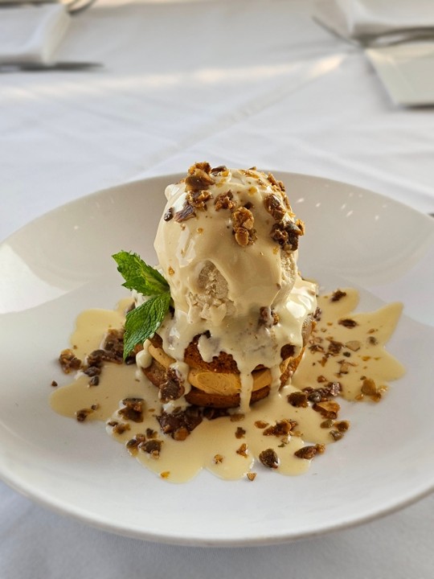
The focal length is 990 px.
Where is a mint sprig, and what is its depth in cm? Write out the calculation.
Position in the image: (148, 309)
Opposite edges: (136, 253), (144, 341)
Apparent size = √((144 - 136)² + (341 - 253)²) = 88 px
Actual size ≈ 3.8 cm
Distance = focal length × actual size / apparent size = 990 × 3.8 / 88 = 42.8 cm
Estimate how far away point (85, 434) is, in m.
0.407
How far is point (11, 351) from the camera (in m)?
0.438
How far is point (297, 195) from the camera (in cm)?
52.0
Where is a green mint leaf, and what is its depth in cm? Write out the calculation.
Position in the image: (145, 321)
Opposite edges: (124, 359), (168, 292)
Apparent size = √((168 - 124)² + (359 - 292)²) = 80 px
Actual size ≈ 3.4 cm
Distance = focal length × actual size / apparent size = 990 × 3.4 / 80 = 42.1 cm
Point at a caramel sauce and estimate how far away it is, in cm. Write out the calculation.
Position in the image: (246, 429)
Opposite edges: (55, 410), (403, 369)
Apparent size = √((403 - 55)² + (410 - 369)²) = 350 px
Actual size ≈ 15.1 cm
Distance = focal length × actual size / apparent size = 990 × 15.1 / 350 = 42.7 cm
